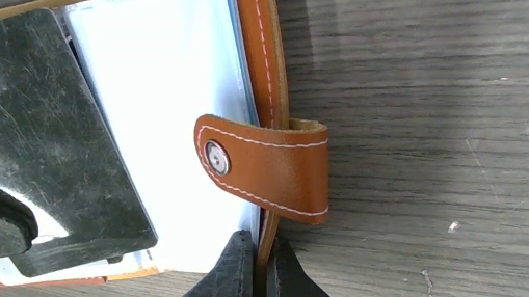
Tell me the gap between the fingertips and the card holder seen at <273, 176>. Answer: about 5.2cm
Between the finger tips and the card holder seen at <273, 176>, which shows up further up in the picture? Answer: the card holder seen at <273, 176>
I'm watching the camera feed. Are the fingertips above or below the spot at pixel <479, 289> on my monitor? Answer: above
